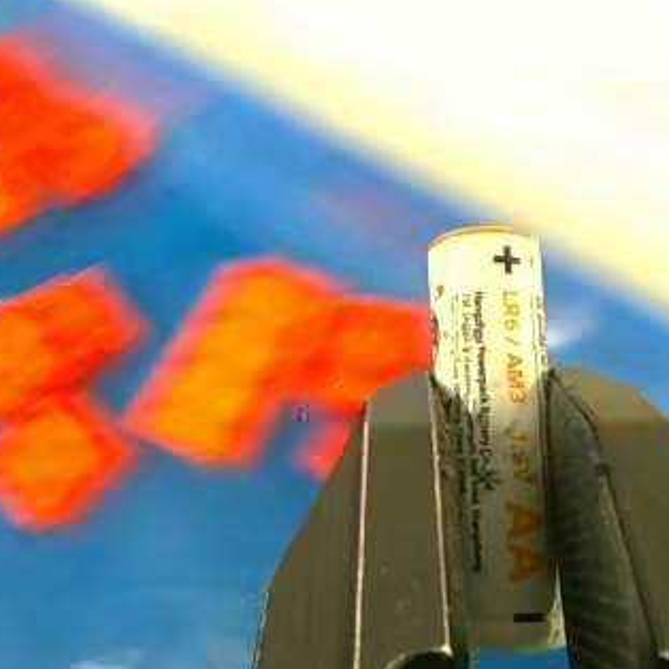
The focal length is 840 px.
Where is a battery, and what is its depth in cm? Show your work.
Position in the image: (484, 267)
Opposite edges: (483, 226), (504, 645)
Size in the image = √((504 - 483)² + (645 - 226)²) = 420 px
Real size ≈ 4.8 cm
Distance from the camera = focal length × real size / size in the image = 840 × 4.8 / 420 = 9.6 cm
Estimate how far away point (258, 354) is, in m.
0.228
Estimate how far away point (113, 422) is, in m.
0.230
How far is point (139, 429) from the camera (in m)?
0.228
